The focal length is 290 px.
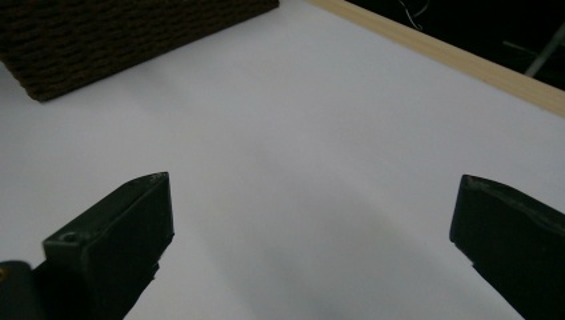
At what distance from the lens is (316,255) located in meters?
0.224

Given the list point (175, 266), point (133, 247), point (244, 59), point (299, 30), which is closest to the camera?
point (133, 247)

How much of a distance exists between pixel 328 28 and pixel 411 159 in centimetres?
26.6

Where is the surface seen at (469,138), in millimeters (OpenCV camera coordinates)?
(198, -24, 302)

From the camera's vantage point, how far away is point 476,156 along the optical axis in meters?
0.287

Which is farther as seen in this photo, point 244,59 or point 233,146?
point 244,59

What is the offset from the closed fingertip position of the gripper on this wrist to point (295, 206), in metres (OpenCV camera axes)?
(0.003, 0.031, 0.138)

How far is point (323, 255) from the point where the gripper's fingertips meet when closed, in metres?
0.131

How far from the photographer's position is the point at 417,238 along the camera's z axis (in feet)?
0.763

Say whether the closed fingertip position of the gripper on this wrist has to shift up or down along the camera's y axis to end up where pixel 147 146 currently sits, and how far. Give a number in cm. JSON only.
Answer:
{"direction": "up", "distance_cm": 2.3}

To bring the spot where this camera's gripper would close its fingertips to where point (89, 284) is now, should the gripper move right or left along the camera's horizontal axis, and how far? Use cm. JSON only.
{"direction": "left", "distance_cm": 4.6}

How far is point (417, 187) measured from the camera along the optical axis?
0.862 ft

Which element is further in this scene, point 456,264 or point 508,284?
point 456,264

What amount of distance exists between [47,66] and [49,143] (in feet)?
0.291

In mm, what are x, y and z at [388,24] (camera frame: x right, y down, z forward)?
(185, -235, 497)

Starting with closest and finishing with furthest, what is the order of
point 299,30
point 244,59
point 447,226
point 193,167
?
point 447,226
point 193,167
point 244,59
point 299,30

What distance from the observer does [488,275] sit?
77mm

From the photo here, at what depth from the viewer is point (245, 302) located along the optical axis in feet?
0.665

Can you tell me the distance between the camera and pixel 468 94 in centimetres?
34.7

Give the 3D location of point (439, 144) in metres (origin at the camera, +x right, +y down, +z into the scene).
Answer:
(0.162, -0.017, 0.296)

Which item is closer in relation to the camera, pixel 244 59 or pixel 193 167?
pixel 193 167

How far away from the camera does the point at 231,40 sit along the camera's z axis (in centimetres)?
42.0

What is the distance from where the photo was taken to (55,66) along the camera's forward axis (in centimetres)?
31.7

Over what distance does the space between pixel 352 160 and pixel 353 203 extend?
4.8 cm

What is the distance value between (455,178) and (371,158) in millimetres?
79

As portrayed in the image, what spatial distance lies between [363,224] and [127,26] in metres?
0.347

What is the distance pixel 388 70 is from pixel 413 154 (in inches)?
5.64
